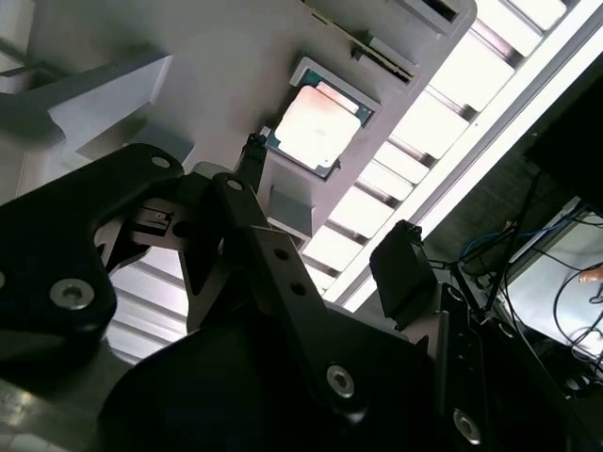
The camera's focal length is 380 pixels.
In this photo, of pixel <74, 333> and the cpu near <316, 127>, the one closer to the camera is pixel <74, 333>.
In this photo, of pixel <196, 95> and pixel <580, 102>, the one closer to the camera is pixel <196, 95>.
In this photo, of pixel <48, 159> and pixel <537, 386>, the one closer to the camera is pixel <537, 386>.
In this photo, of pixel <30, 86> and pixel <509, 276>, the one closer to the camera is pixel <30, 86>.
